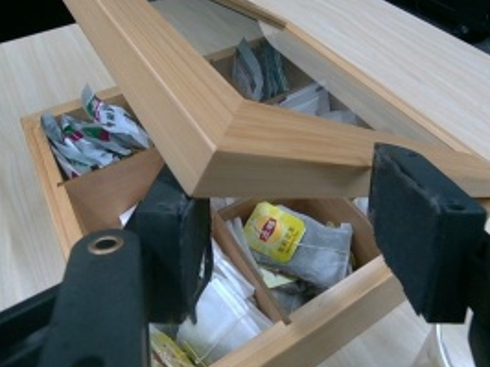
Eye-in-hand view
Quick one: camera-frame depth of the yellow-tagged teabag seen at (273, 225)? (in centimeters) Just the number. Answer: 23.3
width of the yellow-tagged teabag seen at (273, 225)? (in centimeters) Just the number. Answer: 3.1
